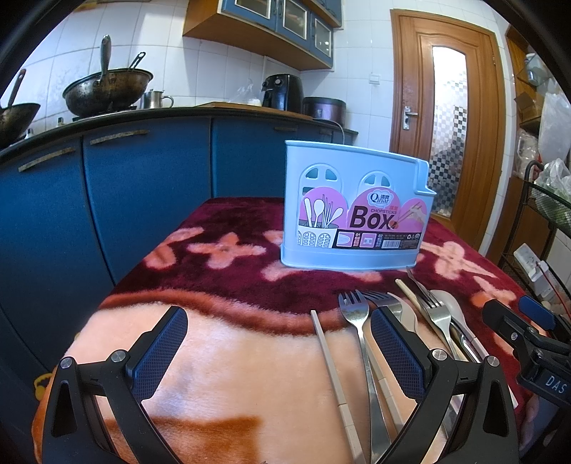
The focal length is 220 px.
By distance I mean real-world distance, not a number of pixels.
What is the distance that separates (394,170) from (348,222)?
77 millimetres

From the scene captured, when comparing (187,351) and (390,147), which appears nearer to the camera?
(187,351)

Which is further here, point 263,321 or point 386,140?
point 386,140

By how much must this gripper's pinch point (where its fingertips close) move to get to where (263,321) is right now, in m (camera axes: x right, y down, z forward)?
(-0.013, 0.026, 0.036)

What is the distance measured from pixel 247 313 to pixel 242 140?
66.4 centimetres

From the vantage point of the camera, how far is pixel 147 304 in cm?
16.5

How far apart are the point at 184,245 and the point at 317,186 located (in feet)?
0.640

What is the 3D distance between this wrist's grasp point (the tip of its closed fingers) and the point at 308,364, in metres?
0.050

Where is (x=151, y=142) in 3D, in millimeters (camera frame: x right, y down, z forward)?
(-326, -257, 444)

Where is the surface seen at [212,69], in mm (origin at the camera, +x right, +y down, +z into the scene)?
(-385, -977, 899)

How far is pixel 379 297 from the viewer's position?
0.186 metres

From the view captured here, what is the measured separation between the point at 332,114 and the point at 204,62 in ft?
2.859

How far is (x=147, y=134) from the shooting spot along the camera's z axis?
42.4 centimetres

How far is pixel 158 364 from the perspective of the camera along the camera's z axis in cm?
7.2

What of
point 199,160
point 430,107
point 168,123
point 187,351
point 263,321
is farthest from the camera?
point 430,107

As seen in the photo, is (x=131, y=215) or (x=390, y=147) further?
(x=390, y=147)

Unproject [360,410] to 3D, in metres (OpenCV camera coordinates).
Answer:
(0.048, 0.099, 0.098)

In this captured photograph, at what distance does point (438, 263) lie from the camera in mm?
264

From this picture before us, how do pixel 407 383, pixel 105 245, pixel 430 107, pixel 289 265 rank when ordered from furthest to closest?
pixel 430 107 > pixel 105 245 > pixel 289 265 > pixel 407 383

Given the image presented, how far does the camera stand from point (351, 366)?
0.129 m

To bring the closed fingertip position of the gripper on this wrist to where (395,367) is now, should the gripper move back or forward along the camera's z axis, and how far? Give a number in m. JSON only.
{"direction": "back", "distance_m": 0.054}

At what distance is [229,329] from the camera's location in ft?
0.510

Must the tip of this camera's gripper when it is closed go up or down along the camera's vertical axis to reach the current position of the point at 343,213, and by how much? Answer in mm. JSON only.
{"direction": "up", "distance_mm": 67}

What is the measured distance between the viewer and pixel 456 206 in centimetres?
116.7

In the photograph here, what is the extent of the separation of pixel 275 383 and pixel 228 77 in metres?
1.421

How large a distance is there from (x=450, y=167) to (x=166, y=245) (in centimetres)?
165.1

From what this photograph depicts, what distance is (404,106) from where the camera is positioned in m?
1.129
